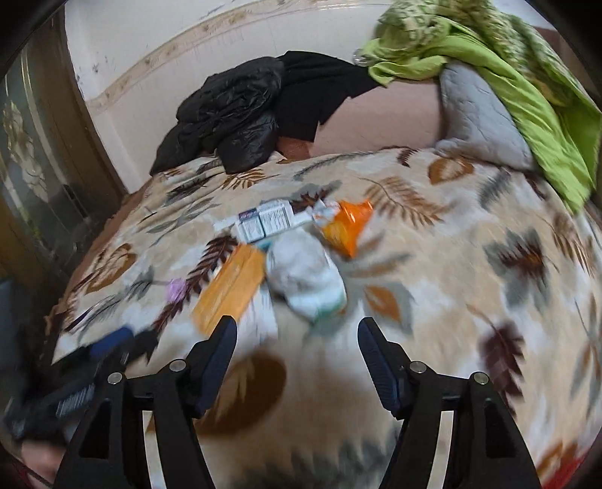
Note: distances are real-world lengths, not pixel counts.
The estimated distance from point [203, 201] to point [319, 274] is 37.7 cm.
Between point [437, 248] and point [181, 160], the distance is 69.8 cm.
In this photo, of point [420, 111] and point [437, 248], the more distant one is point [420, 111].
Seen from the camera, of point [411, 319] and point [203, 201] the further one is point [203, 201].
